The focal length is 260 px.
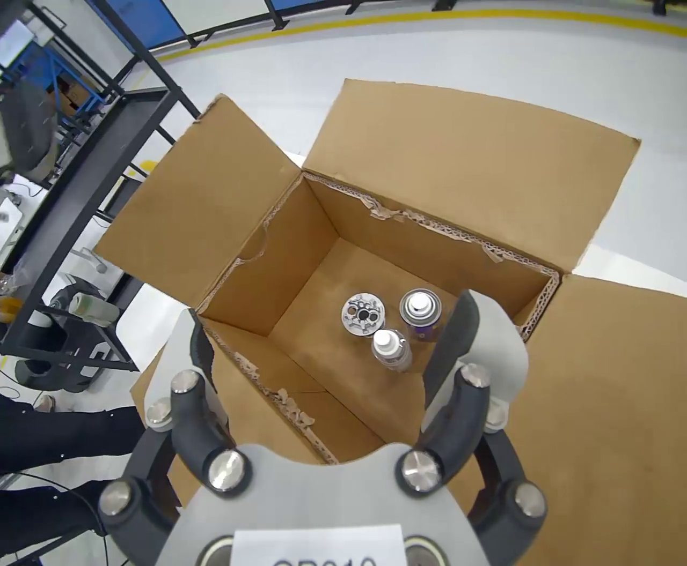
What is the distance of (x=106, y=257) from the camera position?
10.54 inches

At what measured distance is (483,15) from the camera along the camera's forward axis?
148.8cm

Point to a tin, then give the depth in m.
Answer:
(363,314), 0.345 m

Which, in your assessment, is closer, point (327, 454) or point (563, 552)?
point (563, 552)

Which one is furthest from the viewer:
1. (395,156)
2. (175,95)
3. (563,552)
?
(175,95)

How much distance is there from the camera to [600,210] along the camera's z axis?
0.187 meters

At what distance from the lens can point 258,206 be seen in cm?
32.5

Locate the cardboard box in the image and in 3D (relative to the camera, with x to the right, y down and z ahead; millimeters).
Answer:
(258,267), at (-104, -19, 360)

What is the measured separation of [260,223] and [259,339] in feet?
0.589

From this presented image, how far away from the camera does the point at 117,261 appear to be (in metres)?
0.273

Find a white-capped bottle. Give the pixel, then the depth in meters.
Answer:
(390, 349), 0.262 meters

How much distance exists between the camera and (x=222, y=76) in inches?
93.39

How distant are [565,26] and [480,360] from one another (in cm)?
227.5

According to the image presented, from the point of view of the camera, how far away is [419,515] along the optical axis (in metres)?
0.051

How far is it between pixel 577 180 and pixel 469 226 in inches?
3.57

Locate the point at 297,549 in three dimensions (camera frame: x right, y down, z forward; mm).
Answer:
(-7, 49, 46)

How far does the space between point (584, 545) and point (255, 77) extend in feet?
9.501

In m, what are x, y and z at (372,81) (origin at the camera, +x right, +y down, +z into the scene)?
(0.047, -0.243, 0.301)

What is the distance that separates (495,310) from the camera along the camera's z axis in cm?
8.8

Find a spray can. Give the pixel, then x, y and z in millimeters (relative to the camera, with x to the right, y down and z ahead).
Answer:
(421, 312), at (91, 32, 270)

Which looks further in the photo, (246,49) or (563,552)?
(246,49)
